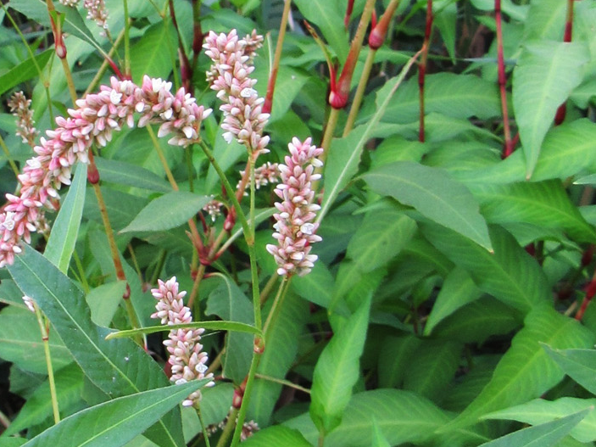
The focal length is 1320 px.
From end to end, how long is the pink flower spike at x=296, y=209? 35 millimeters.
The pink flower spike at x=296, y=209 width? 10 millimeters.
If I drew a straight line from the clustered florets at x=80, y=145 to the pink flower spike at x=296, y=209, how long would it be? 57 millimeters.
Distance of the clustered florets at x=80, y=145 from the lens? 333 millimeters.
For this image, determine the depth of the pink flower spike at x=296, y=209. 330 millimeters.
